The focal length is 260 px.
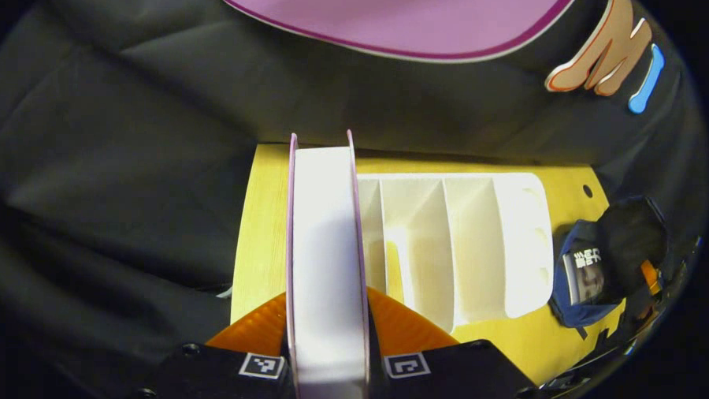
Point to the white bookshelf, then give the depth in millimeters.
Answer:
(459, 241), 446 millimeters

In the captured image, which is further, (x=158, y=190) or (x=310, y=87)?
(x=158, y=190)

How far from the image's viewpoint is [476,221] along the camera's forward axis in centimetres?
39.2

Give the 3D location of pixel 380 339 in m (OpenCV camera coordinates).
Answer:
(0.012, 0.066, 0.089)

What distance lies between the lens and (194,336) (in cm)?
51.3

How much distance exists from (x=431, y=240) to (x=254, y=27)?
0.410 metres

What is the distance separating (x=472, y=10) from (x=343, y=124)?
0.961 feet

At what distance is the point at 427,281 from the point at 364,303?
32.5 cm

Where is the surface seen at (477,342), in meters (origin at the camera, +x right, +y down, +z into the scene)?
(0.047, 0.062, 0.072)

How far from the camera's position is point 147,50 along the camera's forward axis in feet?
0.539

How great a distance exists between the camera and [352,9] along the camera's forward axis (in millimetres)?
151

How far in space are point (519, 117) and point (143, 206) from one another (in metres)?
0.719

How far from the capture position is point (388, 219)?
0.442m

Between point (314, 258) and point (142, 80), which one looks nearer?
point (314, 258)

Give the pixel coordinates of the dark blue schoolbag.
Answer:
(597, 265)

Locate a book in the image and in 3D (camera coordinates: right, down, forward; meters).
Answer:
(327,273), at (-0.013, 0.041, 0.116)

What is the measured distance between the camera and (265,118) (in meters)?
0.362

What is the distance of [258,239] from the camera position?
0.448 m

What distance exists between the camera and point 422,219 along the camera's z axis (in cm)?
42.1

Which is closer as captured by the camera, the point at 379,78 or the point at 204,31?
the point at 204,31

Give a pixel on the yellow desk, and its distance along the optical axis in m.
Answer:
(258, 233), 0.454 m
